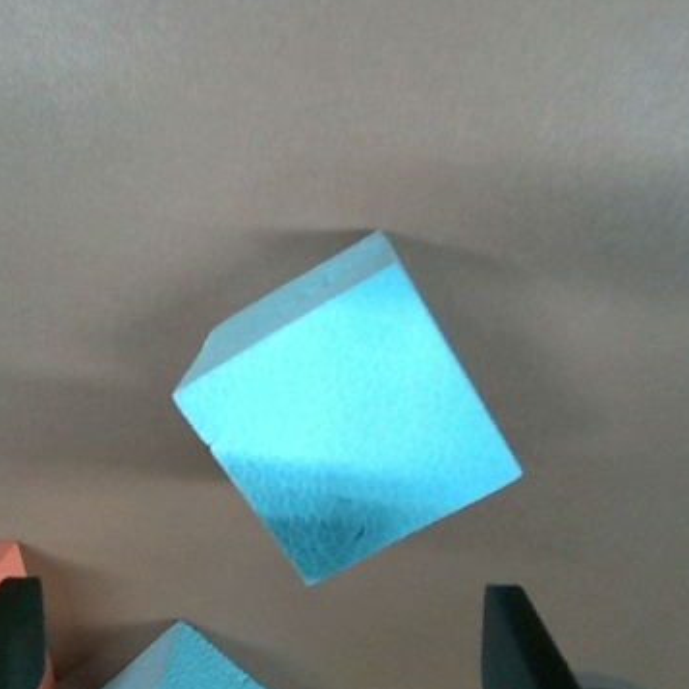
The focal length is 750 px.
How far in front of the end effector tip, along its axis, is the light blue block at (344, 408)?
8 millimetres
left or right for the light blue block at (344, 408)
right
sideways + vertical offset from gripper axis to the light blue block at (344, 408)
18 millimetres to the right; 47 millimetres up
